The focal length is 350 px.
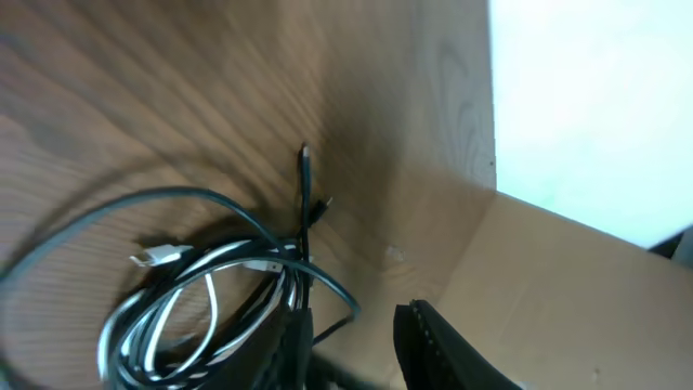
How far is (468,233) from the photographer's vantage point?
0.883 meters

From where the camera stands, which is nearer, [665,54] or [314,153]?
[314,153]

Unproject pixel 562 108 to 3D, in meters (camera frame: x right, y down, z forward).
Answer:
(0.335, -0.136, 0.548)

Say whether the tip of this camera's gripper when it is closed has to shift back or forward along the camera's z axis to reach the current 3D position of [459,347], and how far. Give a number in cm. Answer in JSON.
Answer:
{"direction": "back", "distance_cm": 2.7}

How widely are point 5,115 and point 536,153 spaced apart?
760 mm

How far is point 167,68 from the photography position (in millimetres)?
155

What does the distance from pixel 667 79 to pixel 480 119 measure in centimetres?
23.1

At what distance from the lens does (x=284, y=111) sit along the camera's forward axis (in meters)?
0.222

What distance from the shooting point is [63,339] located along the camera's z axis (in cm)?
16.6

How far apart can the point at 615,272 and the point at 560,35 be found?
2.111 feet

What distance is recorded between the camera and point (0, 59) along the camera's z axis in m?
0.113

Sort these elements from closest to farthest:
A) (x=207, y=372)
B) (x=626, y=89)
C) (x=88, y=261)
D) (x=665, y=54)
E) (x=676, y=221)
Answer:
(x=88, y=261)
(x=207, y=372)
(x=665, y=54)
(x=626, y=89)
(x=676, y=221)

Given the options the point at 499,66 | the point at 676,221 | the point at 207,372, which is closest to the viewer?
the point at 207,372

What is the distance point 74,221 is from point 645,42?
21.43 inches

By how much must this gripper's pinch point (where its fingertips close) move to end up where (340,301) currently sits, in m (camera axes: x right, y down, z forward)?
(-0.009, 0.092, 0.323)

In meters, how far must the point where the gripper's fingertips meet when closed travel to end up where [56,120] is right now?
0.130

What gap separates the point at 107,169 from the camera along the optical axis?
15.2 centimetres

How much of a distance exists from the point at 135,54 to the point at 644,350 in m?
1.019

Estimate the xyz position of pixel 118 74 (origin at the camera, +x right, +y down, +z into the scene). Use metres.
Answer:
(-0.093, -0.049, 0.141)

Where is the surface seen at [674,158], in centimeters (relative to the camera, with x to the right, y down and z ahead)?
(49.4, -5.6, 52.9)

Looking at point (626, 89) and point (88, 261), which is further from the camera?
point (626, 89)

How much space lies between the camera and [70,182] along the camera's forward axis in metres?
0.142

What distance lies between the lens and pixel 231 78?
18.2 centimetres

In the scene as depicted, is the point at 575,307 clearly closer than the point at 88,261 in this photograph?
No

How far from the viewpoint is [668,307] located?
75.5cm

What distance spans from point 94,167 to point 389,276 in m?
0.433

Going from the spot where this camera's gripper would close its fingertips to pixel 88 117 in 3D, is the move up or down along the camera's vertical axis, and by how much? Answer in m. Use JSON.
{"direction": "up", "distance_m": 0.065}
